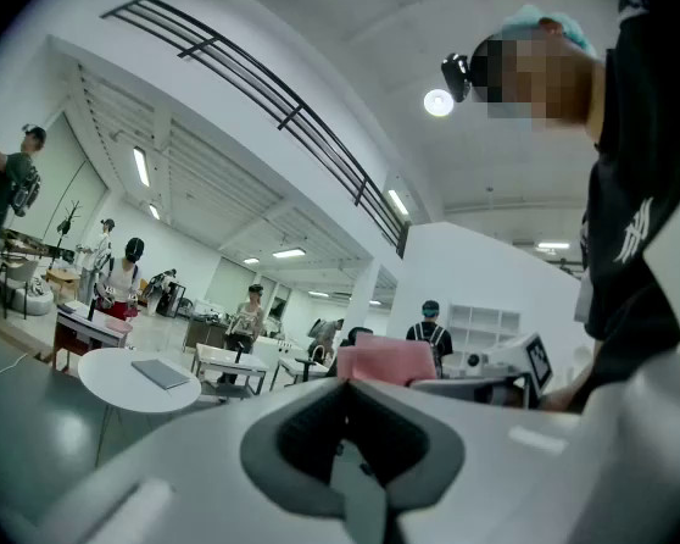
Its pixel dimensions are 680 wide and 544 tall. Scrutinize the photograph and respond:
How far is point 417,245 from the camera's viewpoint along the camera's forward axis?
382.9 cm

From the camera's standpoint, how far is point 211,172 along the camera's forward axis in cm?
241.8

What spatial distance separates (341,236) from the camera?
2756 millimetres

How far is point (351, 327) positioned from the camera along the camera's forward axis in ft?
9.415

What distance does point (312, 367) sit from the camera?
2348 millimetres

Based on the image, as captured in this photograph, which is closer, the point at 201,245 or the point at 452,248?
the point at 452,248

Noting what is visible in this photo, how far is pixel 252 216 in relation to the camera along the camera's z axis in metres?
3.558

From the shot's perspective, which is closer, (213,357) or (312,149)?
(213,357)

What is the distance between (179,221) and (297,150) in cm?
530.9

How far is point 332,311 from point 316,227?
4109 mm

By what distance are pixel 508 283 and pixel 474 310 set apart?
82.0cm

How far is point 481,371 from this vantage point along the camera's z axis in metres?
0.174

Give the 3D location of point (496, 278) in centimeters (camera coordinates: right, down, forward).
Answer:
(264.2, 6.5, 253.5)

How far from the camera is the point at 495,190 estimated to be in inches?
167.43

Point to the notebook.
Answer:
(161,375)

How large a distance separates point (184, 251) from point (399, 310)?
6.573m

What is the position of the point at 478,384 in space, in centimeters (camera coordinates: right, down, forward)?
(12.7, 10.1, 12.4)

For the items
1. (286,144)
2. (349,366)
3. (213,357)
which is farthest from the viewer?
(286,144)
